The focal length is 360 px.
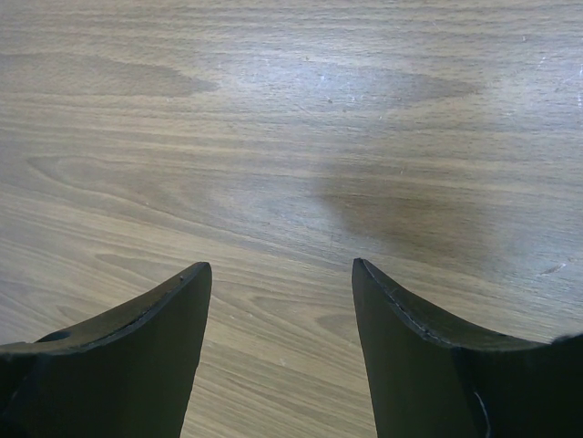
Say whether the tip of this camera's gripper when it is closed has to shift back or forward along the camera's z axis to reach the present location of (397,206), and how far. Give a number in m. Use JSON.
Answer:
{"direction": "forward", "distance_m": 0.028}

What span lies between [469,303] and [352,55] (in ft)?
0.433

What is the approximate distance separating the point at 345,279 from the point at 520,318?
86 mm

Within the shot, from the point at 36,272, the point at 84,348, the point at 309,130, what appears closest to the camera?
the point at 84,348

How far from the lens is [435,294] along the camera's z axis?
18.2cm

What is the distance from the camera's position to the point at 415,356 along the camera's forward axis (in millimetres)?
73

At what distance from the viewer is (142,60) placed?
0.215m

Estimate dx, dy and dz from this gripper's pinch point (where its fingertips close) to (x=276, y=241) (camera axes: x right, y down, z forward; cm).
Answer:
(-0.5, -0.8, 6.4)

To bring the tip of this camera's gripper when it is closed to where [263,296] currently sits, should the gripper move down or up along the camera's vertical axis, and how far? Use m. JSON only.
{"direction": "down", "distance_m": 0.028}

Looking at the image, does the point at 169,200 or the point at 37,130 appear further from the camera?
the point at 37,130

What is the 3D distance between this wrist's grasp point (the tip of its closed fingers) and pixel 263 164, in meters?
0.074

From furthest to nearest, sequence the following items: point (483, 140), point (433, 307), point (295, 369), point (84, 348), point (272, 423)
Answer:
point (272, 423)
point (295, 369)
point (483, 140)
point (433, 307)
point (84, 348)

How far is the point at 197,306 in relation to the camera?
127 mm

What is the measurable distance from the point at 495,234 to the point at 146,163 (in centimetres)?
20.9

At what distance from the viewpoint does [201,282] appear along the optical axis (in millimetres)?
133

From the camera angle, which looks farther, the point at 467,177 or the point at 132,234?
the point at 132,234

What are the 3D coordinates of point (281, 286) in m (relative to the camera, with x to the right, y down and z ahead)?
(-0.007, 0.039, 0.221)

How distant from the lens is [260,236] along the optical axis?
8.56 inches

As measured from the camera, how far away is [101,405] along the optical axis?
6.6cm

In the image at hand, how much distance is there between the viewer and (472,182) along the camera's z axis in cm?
16.0

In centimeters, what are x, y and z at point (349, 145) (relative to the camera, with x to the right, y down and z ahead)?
(2.8, -3.8, 17.9)

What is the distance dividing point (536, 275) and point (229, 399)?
22.4 centimetres

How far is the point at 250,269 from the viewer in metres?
0.227

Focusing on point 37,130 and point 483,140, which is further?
point 37,130

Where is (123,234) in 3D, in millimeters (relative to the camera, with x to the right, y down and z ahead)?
(-127, 9, 269)

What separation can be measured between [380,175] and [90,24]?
204 millimetres

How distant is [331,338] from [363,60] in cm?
15.4
